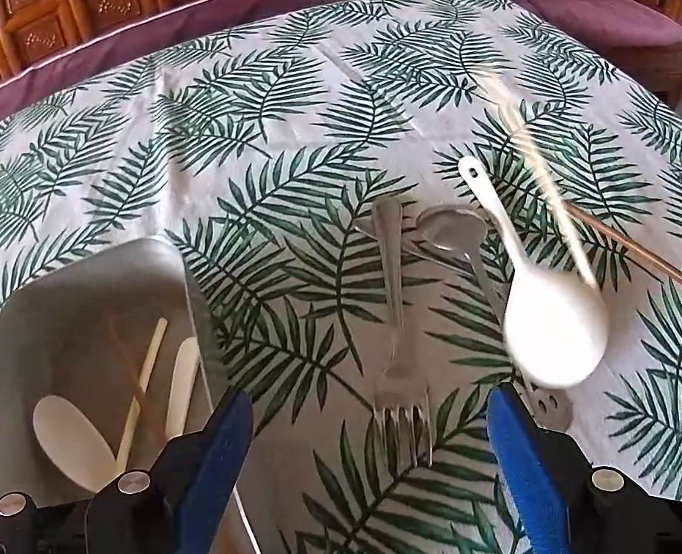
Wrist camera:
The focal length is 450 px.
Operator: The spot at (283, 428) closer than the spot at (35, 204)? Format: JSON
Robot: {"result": true}
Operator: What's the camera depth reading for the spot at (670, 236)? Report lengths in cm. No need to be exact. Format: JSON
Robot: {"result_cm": 26}
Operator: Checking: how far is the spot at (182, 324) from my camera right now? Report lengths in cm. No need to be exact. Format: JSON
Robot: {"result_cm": 25}
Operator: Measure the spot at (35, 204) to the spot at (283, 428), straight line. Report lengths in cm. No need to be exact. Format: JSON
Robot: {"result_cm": 31}
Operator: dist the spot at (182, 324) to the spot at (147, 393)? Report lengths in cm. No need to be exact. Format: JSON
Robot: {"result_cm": 4}
